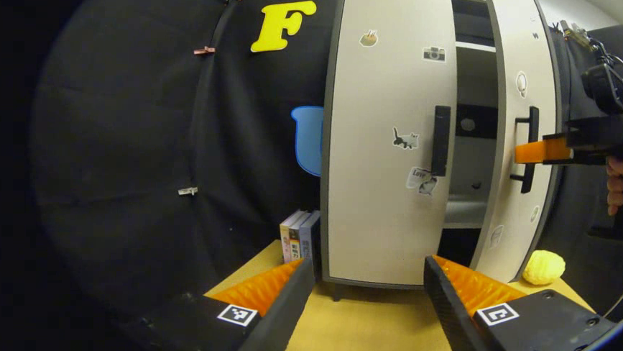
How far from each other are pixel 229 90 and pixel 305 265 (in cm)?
98.2

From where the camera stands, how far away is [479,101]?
0.577m

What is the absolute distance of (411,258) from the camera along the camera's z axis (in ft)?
1.536

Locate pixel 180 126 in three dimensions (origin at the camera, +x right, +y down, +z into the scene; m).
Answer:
(-0.589, -0.214, 0.876)

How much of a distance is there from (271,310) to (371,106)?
0.429 m

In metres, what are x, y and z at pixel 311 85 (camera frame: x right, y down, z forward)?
(-0.014, -0.401, 0.858)

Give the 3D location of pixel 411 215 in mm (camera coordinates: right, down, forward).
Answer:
(206, 100, 446)

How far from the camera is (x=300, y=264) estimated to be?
0.148 m

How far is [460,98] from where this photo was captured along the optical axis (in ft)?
1.954

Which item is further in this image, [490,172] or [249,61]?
[249,61]

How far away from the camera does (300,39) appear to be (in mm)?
827

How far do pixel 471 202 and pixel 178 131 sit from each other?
3.769ft

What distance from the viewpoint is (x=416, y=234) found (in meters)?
0.451

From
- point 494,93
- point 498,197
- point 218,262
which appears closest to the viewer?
point 498,197

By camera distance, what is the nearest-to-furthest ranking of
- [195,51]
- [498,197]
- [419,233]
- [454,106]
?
[498,197]
[454,106]
[419,233]
[195,51]

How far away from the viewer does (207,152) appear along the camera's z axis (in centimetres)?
99.7

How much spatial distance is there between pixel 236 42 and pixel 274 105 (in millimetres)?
419

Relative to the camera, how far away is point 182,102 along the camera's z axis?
0.851 metres

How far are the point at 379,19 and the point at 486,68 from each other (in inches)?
14.43

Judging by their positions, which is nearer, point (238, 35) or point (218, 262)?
point (238, 35)

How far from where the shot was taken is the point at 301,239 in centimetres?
66.1

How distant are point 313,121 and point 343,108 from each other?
455 mm

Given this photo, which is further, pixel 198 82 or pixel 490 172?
pixel 198 82
